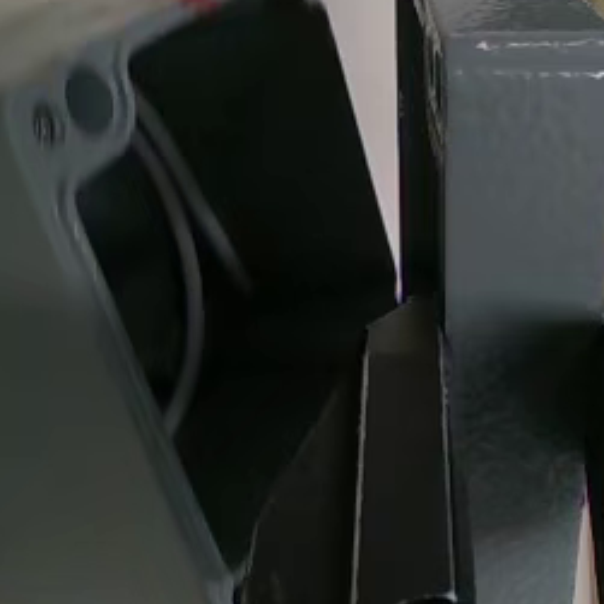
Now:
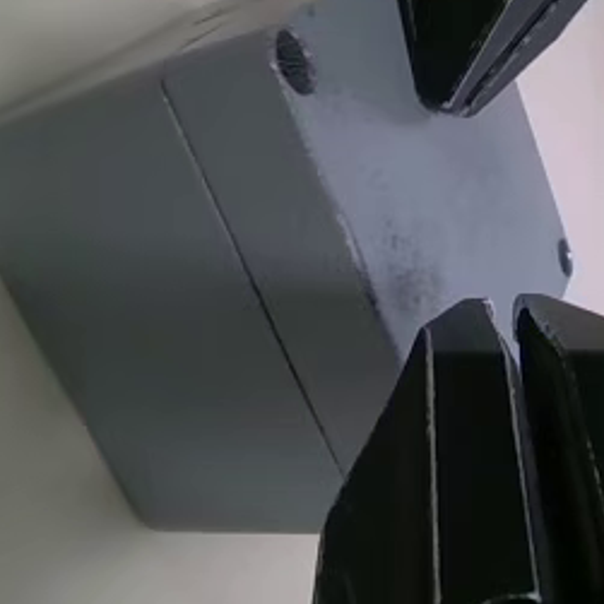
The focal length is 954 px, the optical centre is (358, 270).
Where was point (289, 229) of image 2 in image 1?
moved
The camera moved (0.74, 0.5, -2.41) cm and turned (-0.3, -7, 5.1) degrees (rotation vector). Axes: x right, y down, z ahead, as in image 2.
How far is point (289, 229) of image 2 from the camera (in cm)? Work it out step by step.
Same point in image 1: it moved, so can't triangulate
Depth: about 11.3 cm
